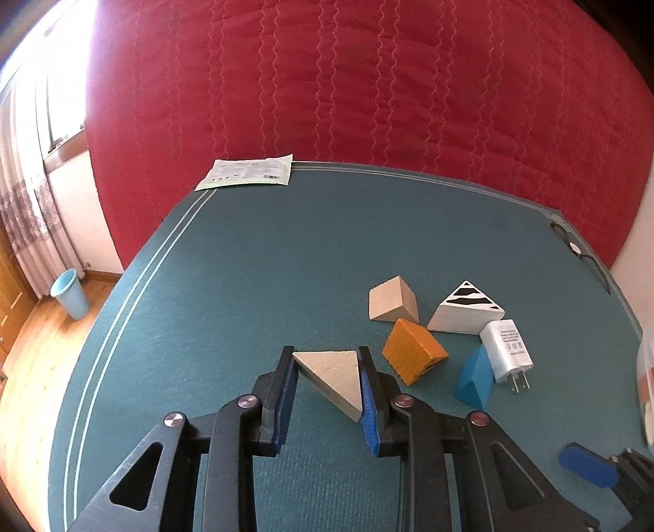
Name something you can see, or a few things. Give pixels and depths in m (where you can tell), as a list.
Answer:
- blue wedge (474, 380): 0.125 m
- orange wedge (413, 352): 0.131 m
- white plug adapter (507, 352): 0.141 m
- watch (578, 250)
- pale wooden wedge (333, 378): 0.098 m
- zebra-striped wedge (466, 309): 0.156 m

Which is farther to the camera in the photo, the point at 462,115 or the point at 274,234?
the point at 462,115

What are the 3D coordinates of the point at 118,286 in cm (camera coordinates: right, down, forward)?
(-21.4, -0.1, 19.1)

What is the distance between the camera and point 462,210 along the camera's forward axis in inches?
12.46

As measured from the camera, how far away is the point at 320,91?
33.0 centimetres

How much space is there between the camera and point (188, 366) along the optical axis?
0.488 feet

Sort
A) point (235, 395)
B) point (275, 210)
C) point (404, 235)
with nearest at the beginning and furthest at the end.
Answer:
point (235, 395)
point (404, 235)
point (275, 210)

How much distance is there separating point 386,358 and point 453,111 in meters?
0.44

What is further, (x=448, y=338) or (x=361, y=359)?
(x=448, y=338)

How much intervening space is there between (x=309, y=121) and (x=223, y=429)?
0.45 metres

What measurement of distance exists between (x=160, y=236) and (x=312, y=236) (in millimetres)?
184

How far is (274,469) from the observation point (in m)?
0.11

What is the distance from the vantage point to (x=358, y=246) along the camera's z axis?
0.799ft

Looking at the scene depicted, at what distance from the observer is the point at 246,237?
0.811 feet

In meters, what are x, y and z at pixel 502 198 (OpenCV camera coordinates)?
(0.336, -0.172, 0.381)

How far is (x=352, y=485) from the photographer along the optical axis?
0.346ft

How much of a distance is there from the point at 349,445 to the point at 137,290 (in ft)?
0.73

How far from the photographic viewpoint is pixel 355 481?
0.11m
